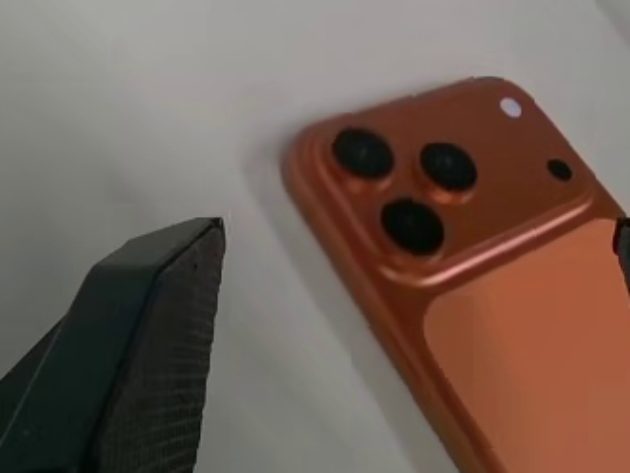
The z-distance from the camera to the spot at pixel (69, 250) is 139 mm.
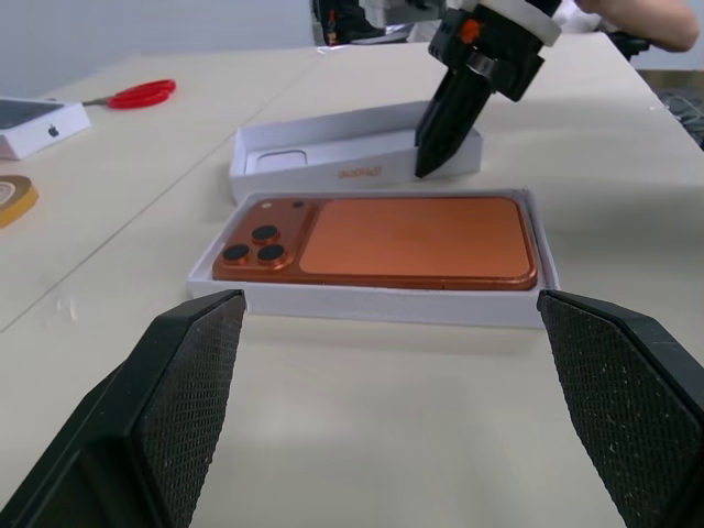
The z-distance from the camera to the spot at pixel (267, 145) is 377 mm.
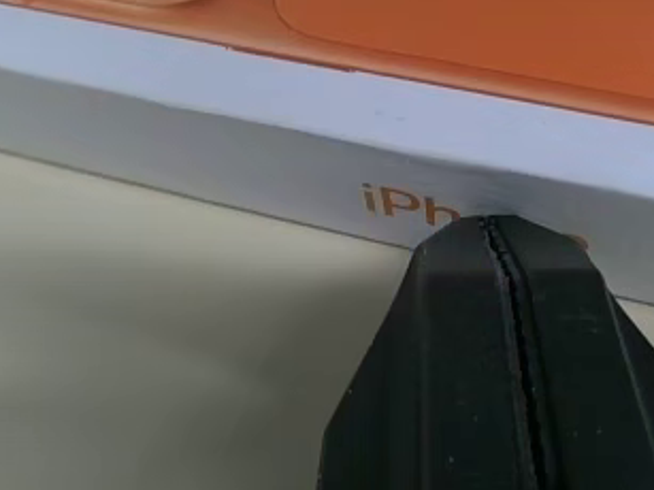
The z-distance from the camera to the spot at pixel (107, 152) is 116 mm.
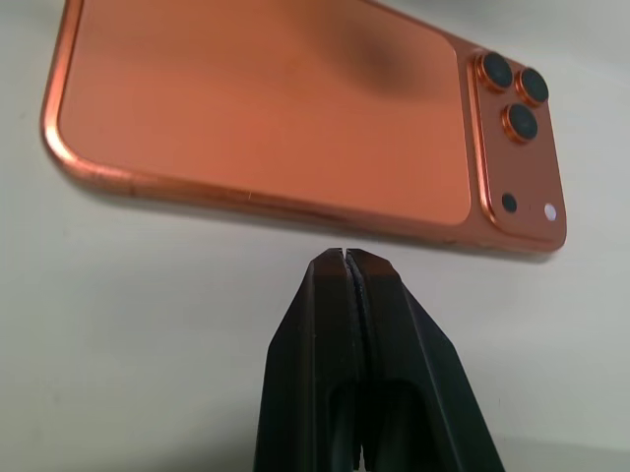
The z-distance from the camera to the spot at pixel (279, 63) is 108 mm.
